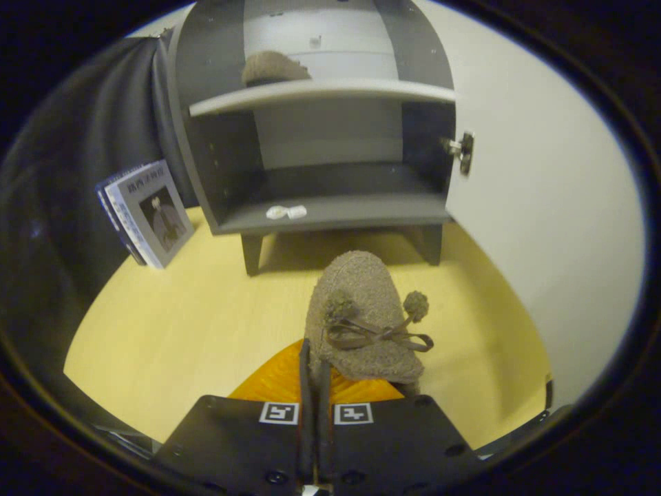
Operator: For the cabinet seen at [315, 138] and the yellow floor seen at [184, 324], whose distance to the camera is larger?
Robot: cabinet
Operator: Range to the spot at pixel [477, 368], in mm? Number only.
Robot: 214
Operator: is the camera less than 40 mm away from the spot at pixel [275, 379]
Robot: no
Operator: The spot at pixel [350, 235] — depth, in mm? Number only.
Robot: 454
